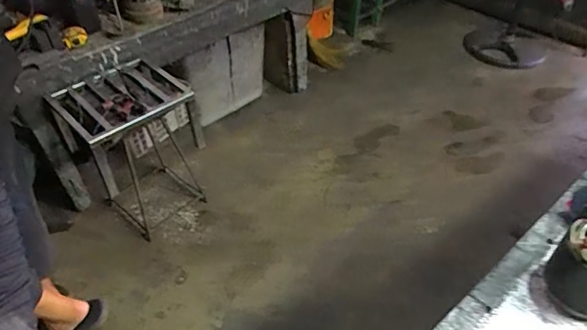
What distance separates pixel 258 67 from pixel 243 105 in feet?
0.638

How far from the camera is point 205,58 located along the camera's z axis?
1.870m

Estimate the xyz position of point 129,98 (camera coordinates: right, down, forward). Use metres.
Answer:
(-0.482, -0.195, 1.388)

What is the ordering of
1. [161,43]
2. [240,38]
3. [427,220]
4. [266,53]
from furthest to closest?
[266,53] → [240,38] → [427,220] → [161,43]

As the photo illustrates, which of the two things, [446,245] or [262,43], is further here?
[262,43]

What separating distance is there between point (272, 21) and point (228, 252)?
1019 mm

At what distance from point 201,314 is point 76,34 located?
978 mm

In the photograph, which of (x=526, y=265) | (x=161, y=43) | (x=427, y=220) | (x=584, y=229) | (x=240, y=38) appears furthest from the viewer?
(x=240, y=38)

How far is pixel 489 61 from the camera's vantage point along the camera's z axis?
2.509 metres

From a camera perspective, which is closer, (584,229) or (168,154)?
(584,229)

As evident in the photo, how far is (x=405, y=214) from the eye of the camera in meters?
1.847

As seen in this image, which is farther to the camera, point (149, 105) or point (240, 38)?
point (240, 38)

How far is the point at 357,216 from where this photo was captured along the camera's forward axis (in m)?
1.806

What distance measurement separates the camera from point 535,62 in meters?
2.560

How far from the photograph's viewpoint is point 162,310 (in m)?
1.468

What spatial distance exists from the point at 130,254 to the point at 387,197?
1.010 meters

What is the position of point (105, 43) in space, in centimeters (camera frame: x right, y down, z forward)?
(-61.9, -40.1, 155.6)

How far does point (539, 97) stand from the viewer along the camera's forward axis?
237.1 cm

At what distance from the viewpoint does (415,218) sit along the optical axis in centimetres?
182.7

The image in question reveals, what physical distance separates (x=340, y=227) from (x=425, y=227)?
0.325 m

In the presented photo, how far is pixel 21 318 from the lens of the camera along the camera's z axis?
1.101 ft

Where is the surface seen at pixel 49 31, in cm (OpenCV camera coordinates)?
(-75.1, -40.9, 145.2)

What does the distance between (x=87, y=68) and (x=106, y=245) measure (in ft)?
2.087
